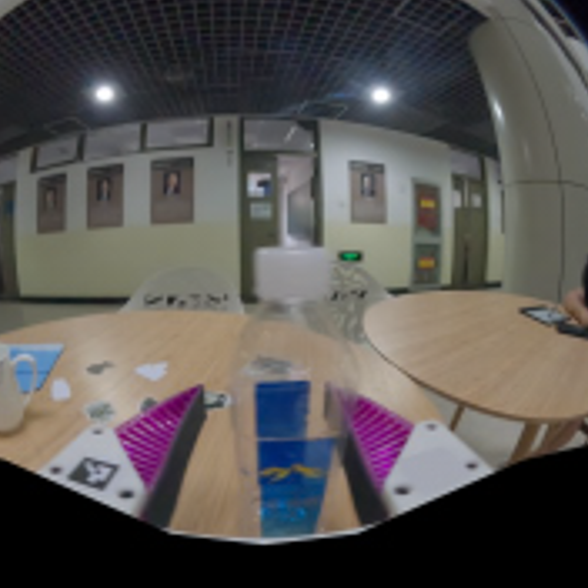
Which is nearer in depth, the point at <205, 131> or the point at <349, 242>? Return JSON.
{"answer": "point at <205, 131>"}
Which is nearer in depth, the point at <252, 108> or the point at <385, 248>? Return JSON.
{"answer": "point at <252, 108>"}
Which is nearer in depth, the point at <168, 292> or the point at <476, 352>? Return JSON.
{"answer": "point at <476, 352>"}
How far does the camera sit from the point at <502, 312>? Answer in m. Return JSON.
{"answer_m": 0.74}
